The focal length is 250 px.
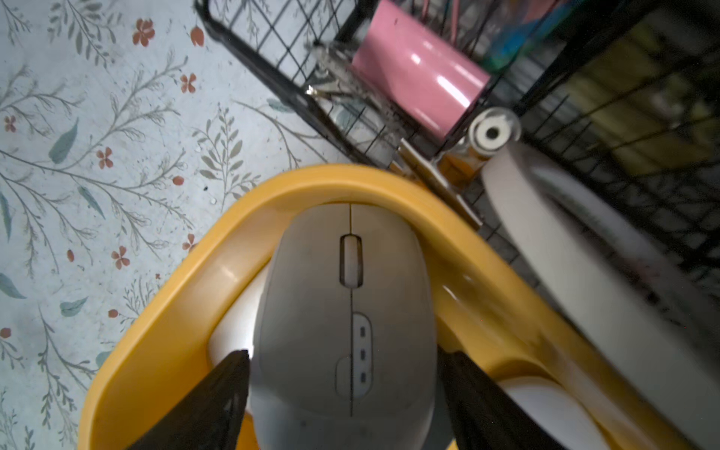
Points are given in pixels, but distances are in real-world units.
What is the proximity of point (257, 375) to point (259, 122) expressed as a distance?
0.118 m

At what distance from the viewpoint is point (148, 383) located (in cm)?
10.3

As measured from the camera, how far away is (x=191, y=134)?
0.496 ft

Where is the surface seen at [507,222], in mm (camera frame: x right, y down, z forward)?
(40, 0, 64)

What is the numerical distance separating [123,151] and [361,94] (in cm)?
16.1

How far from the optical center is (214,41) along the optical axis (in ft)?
0.477

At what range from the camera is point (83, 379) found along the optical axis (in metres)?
0.174

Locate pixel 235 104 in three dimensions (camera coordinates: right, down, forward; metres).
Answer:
(-0.066, -0.062, 0.145)

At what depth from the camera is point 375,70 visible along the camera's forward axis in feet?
0.313

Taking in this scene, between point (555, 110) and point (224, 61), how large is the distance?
0.553 feet

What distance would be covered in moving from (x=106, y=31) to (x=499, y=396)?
0.883 feet

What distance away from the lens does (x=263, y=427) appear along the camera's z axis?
2.99 inches

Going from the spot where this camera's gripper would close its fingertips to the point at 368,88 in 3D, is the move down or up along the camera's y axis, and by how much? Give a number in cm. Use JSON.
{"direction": "up", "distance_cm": 9.8}

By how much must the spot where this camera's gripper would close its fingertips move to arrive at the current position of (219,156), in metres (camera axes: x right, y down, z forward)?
(-0.078, -0.086, 0.053)

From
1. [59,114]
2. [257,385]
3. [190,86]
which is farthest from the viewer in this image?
[59,114]

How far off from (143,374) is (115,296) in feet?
0.338

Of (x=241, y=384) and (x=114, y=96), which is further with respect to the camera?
(x=114, y=96)

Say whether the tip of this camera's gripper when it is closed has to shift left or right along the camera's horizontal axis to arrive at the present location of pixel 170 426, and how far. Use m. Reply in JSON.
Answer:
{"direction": "left", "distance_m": 0.044}

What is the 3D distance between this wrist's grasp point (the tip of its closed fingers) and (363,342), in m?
0.014

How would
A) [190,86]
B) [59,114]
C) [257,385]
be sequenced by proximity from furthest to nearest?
[59,114] > [190,86] > [257,385]

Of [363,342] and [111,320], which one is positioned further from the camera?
[111,320]

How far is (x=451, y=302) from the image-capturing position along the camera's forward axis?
0.124 meters

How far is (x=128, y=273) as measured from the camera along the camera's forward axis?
6.46 inches

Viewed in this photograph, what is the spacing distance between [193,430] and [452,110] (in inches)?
4.46

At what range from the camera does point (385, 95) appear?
0.097 meters

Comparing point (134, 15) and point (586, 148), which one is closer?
point (586, 148)

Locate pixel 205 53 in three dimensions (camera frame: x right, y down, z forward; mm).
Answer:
(-85, -91, 147)
